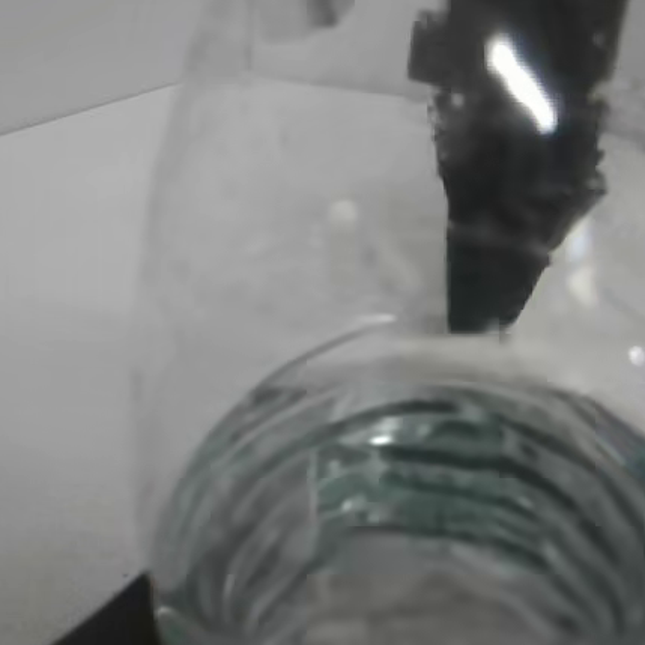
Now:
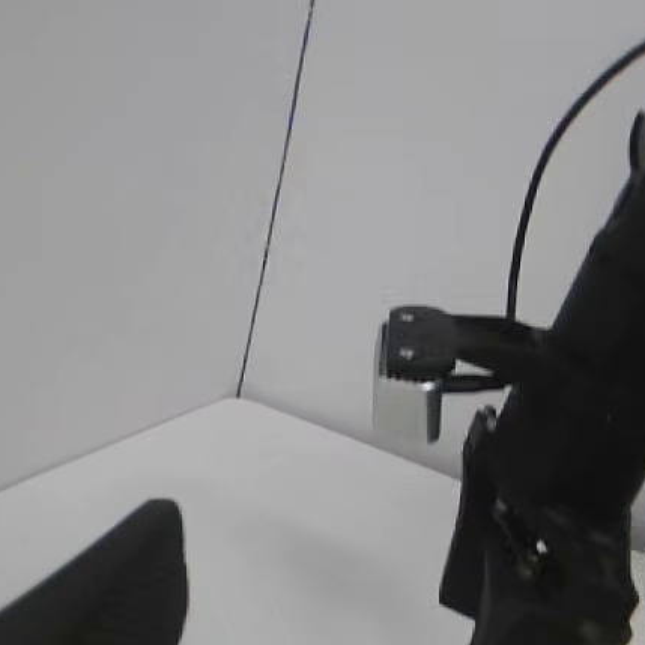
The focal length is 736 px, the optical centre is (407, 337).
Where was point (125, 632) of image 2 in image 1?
on the gripper
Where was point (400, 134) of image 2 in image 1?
out of view
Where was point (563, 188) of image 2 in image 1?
out of view
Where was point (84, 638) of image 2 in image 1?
on the gripper
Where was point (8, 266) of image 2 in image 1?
out of view
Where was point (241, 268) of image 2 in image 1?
out of view
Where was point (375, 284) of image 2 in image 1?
out of view
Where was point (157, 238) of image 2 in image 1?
out of view
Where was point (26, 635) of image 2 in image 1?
on the gripper
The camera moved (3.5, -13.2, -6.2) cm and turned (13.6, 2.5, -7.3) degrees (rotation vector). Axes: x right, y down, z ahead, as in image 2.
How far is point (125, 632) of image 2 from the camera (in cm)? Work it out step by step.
Same point in image 1: it moves with the camera, so can't triangulate
Depth by eye ~ 9.7 cm
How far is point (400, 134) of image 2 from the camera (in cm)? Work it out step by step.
Same point in image 1: out of view, so can't triangulate
Depth by eye ~ 66.2 cm
